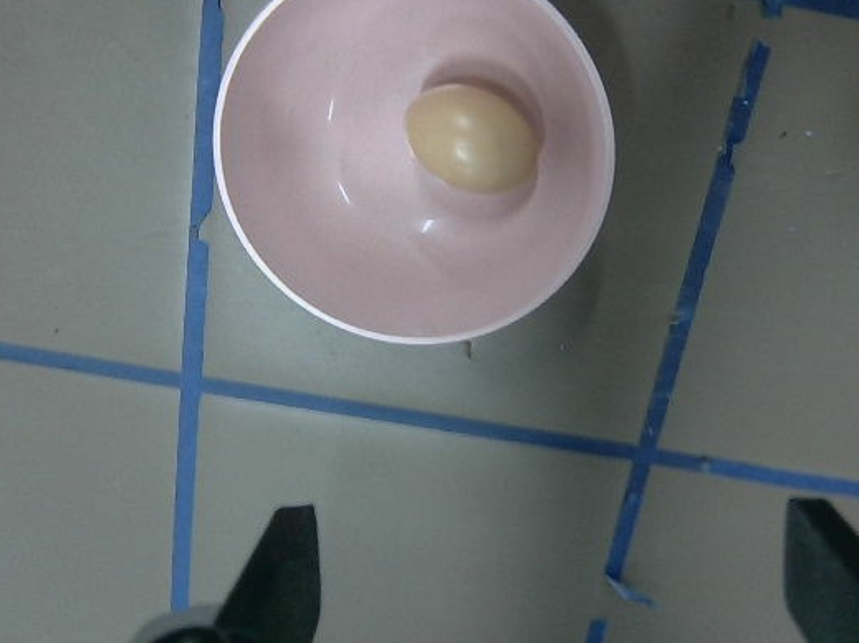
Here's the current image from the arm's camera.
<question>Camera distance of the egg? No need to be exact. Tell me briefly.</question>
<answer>The camera is 31 cm from the egg.</answer>
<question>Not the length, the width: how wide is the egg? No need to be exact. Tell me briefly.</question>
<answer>I'd say 6 cm.</answer>
